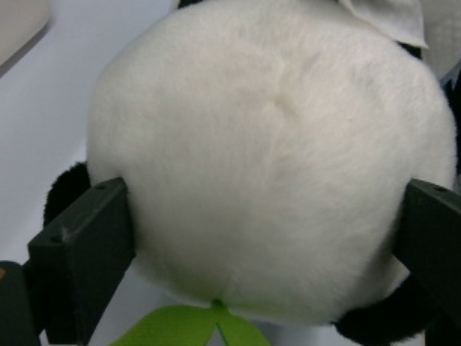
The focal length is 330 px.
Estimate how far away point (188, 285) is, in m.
0.096
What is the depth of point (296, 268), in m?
0.086
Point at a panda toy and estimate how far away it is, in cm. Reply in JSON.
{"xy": [271, 157], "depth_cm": 8.2}
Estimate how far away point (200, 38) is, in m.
0.094
